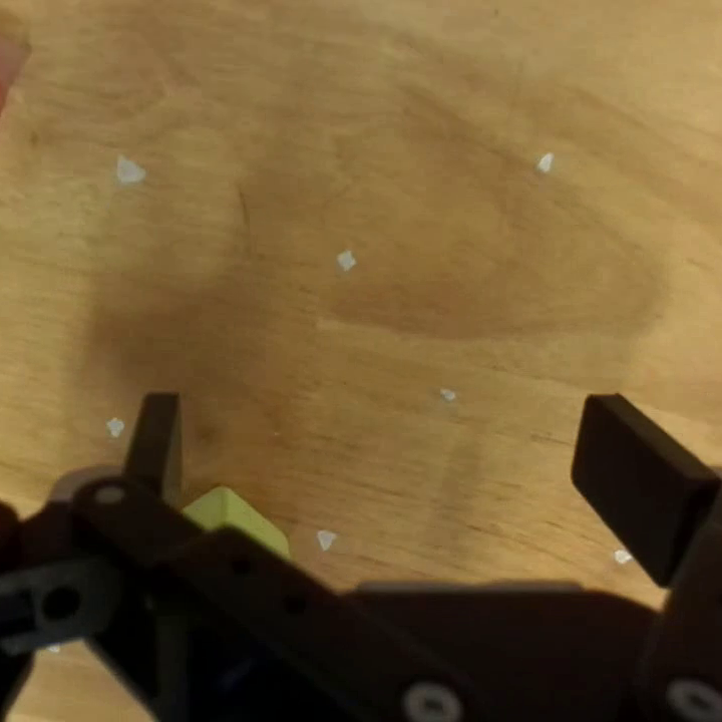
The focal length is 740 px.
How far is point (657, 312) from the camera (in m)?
0.214
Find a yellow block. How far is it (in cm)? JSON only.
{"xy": [221, 509], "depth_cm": 21.2}
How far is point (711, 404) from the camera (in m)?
0.222
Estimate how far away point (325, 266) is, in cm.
20.7
